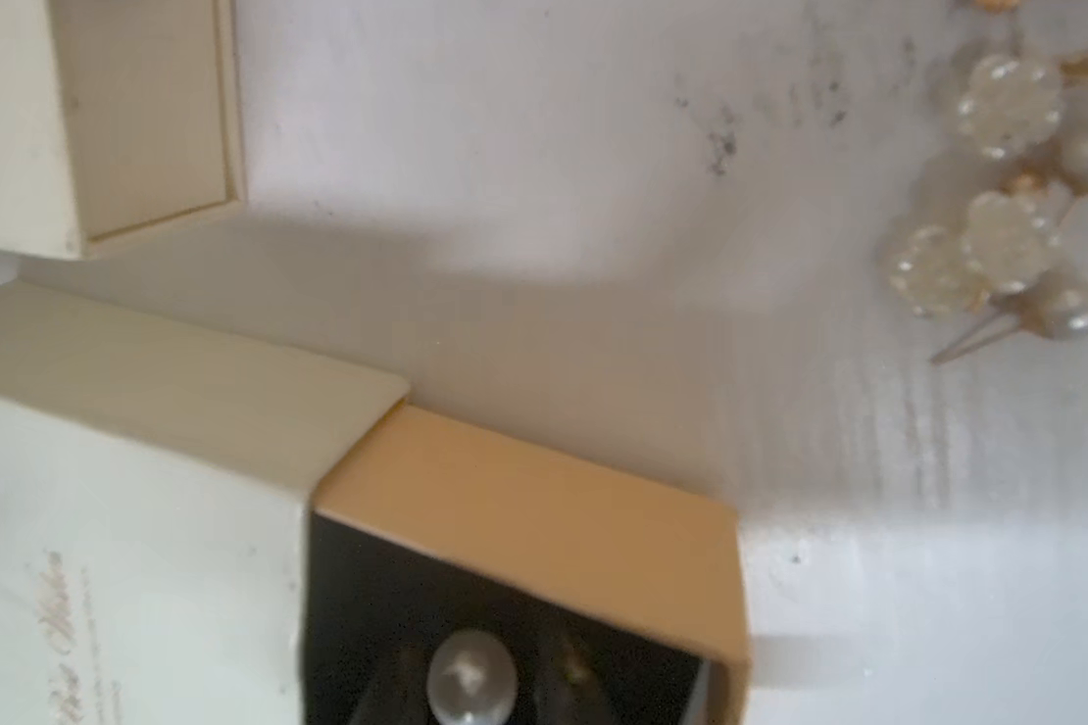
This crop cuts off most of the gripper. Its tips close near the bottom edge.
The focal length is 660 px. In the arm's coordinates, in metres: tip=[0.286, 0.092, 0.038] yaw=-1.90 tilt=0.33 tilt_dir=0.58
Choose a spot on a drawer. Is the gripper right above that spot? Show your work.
Drawer: at (541, 502)
Going straight down, the gripper lands at: (503, 560)
Offset right in the image ≈ 0.009 m
Offset up in the image ≈ 0.021 m
Image right, in the arm's axes = (cos(yaw), sin(yaw)) = (cos(-1.90), sin(-1.90)) = (-0.323, -0.946)
Image up, in the arm's axes = (-sin(yaw), cos(yaw)) = (0.946, -0.323)
Move = offset right * image right + offset up * image up = 0.009 * (-0.323, -0.946) + 0.021 * (0.946, -0.323) = (0.017, -0.015) m
New position = tip + move = (0.286, 0.092) + (0.017, -0.015) = (0.303, 0.077) m
Distance to move = sqrt(0.017^2 + (-0.015)^2) = 0.023 m
Lined up (within 0.02 m)? 0.023 >= 0.02, so no
